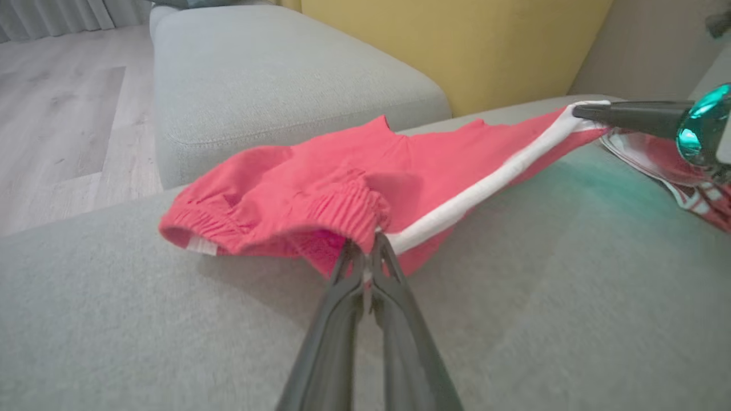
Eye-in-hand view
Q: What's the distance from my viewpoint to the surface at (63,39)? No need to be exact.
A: 2.15 m
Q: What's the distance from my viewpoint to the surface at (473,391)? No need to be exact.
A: 0.14 m
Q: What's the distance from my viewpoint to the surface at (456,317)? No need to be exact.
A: 0.17 m
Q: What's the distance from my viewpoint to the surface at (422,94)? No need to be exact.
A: 0.56 m
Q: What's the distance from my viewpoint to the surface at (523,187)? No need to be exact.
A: 0.26 m
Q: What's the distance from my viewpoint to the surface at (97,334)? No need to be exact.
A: 0.16 m
